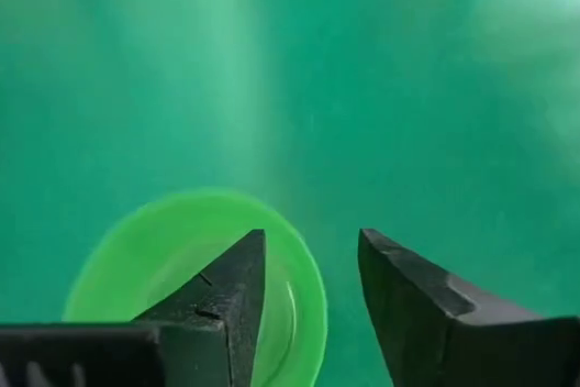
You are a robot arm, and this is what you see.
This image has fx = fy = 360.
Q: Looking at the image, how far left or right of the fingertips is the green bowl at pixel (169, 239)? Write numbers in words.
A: left: eight centimetres
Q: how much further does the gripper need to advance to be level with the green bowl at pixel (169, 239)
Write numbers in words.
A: nine centimetres
